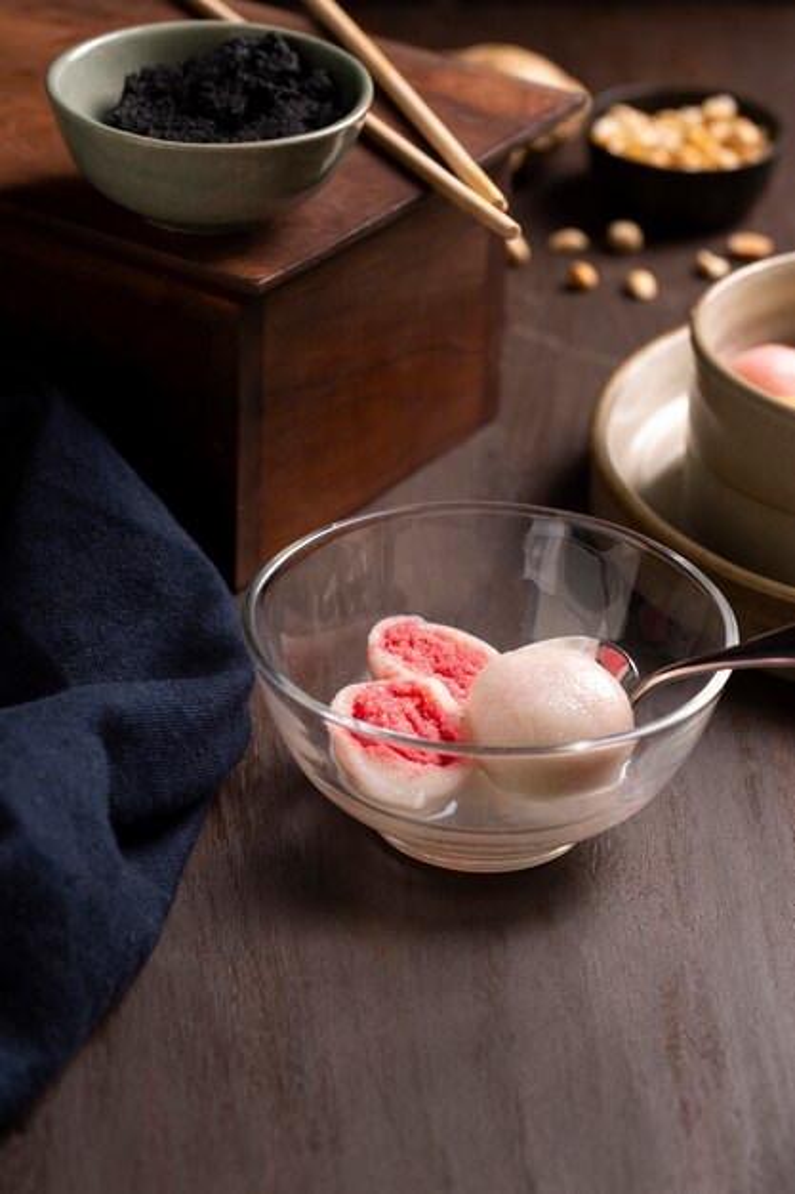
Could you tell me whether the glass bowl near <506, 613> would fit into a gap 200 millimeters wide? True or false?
true
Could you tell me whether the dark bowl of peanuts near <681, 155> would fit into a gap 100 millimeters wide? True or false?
true
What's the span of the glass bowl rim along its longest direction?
Probably 123 millimeters.
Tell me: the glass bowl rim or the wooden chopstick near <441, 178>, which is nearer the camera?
The glass bowl rim is closer to the camera.
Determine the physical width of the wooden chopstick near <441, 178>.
Maybe 6 millimeters.
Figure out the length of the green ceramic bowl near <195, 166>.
81 millimeters.
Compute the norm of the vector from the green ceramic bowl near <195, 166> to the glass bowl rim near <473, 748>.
My estimate is 187 millimeters.
